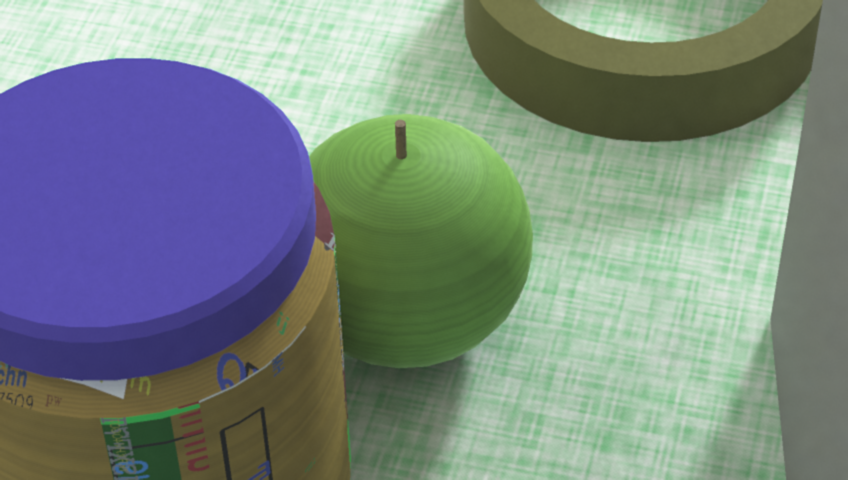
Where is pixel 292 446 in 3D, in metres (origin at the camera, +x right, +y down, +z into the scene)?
(-0.027, 0.042, 0.406)

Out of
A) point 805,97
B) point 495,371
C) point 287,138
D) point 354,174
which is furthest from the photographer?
point 805,97

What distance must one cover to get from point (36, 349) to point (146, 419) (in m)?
0.03

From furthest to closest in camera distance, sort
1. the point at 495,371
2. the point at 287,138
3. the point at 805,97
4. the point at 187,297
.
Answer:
the point at 805,97 > the point at 495,371 > the point at 287,138 > the point at 187,297

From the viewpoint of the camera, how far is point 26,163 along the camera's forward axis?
15.46 inches

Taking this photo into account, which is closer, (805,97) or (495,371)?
(495,371)

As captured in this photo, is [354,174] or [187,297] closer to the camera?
[187,297]

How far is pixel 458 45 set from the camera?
0.57m

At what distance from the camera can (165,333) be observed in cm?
36.5

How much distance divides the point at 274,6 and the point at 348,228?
15.0 cm

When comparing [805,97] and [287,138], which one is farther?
[805,97]

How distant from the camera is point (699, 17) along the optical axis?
573 millimetres

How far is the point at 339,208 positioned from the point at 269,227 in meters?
0.07

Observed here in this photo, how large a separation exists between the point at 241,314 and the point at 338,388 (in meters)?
0.06

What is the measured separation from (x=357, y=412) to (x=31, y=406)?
11.6 cm

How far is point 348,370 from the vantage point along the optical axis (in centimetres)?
48.4

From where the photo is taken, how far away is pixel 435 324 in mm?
452

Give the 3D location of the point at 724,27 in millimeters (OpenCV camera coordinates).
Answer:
(86, -61, 570)

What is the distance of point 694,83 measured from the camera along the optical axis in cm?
52.3

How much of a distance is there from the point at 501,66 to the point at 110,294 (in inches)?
7.98

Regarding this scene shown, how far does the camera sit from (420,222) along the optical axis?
446 mm

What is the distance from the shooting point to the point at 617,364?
484mm

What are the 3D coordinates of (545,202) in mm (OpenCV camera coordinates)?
(32, -10, 523)
